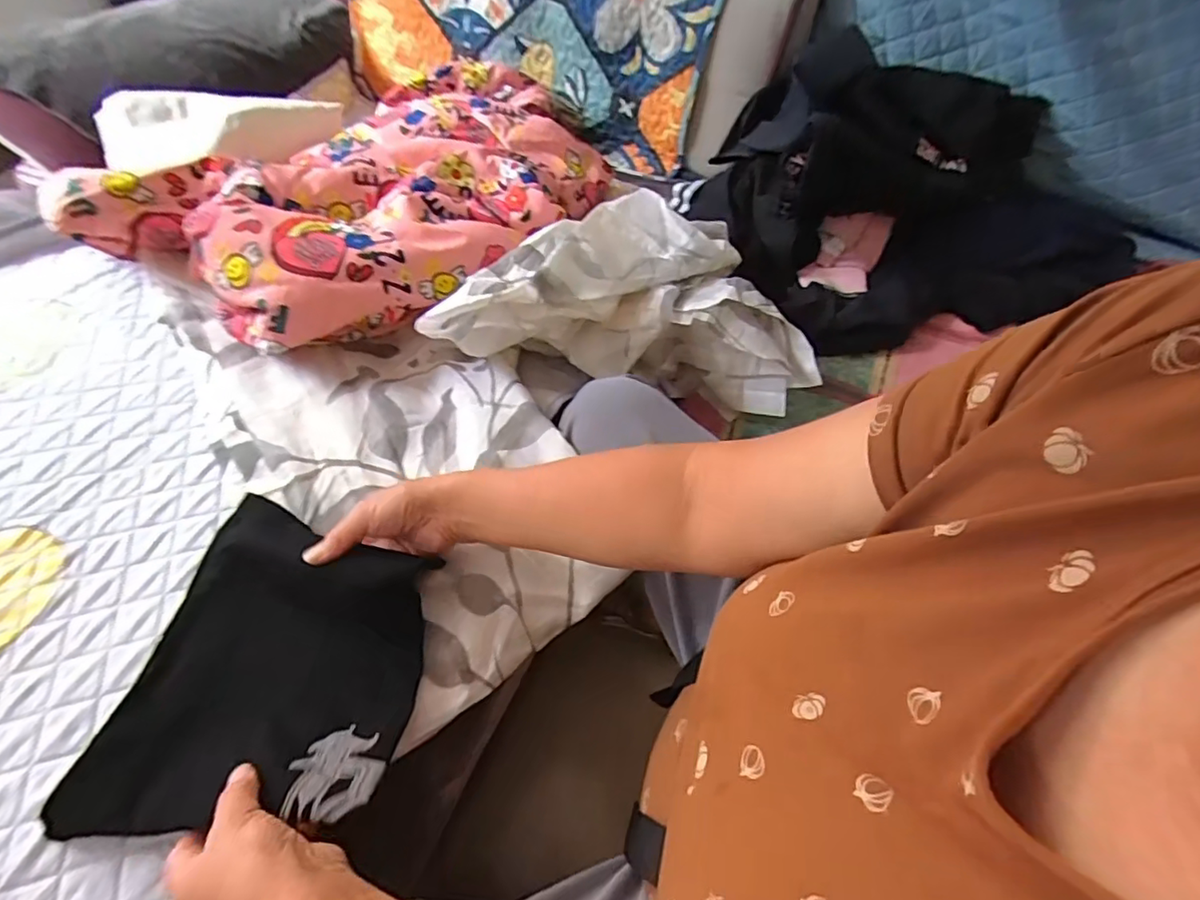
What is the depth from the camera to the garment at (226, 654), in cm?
45.3
